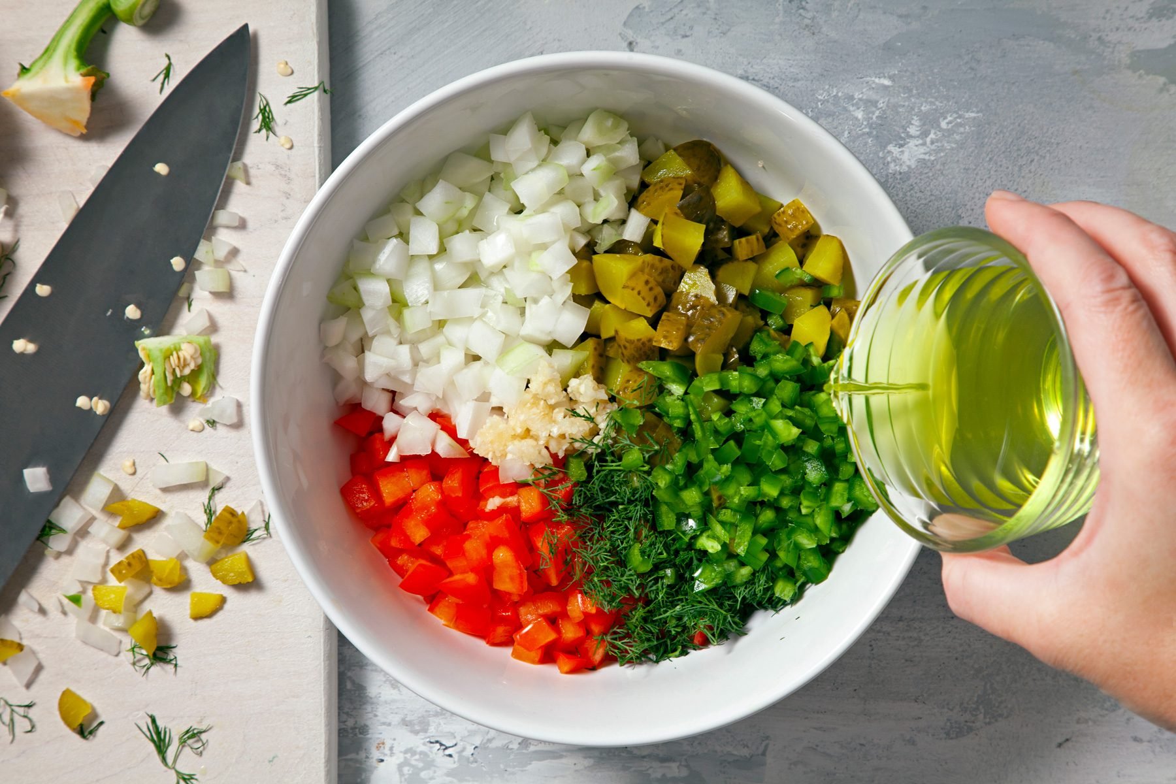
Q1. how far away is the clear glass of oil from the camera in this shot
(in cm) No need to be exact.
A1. ~29 cm

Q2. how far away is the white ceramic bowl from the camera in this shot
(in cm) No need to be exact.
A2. ~35 cm

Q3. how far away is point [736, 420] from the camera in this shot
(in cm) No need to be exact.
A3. ~33 cm

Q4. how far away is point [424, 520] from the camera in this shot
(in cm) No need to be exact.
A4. ~35 cm

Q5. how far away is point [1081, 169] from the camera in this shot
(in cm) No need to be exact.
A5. ~38 cm

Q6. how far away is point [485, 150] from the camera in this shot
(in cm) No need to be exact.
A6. ~35 cm

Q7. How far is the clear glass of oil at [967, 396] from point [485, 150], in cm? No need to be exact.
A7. ~18 cm

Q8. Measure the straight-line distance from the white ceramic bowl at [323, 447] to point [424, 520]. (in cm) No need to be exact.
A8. ~4 cm

